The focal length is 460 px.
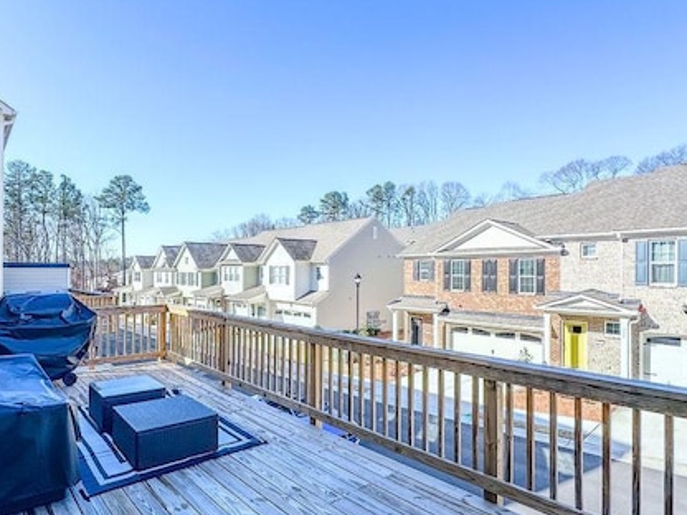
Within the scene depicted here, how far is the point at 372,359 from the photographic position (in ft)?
11.9

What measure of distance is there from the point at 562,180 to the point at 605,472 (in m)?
30.5

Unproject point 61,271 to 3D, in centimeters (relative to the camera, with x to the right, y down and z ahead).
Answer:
(-570, 28, 852)

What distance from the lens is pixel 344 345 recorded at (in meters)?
3.87

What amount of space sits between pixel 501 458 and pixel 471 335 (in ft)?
49.2

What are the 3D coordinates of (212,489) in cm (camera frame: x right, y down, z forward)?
(-86, 150, 283)

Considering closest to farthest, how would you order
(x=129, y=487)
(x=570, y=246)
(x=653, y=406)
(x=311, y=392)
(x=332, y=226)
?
(x=653, y=406) → (x=129, y=487) → (x=311, y=392) → (x=570, y=246) → (x=332, y=226)

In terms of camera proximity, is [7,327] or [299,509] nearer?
[299,509]

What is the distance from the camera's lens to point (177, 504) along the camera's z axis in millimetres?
2617

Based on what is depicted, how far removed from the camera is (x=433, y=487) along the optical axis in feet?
9.96

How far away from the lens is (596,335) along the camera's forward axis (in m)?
14.5

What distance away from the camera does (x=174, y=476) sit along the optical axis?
2964 mm

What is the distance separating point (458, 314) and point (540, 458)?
7.35 meters

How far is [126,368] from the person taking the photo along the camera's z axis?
576cm

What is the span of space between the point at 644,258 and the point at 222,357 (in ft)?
44.4

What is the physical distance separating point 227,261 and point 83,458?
2267cm

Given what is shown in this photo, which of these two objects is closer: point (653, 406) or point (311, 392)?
point (653, 406)

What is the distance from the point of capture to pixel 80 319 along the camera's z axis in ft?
16.0

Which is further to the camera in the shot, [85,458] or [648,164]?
[648,164]

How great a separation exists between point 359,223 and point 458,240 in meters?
6.43

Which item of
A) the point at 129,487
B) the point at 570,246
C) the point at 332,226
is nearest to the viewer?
the point at 129,487

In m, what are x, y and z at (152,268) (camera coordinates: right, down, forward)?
(-13.39, 0.76, 30.31)

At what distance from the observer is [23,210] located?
2268cm
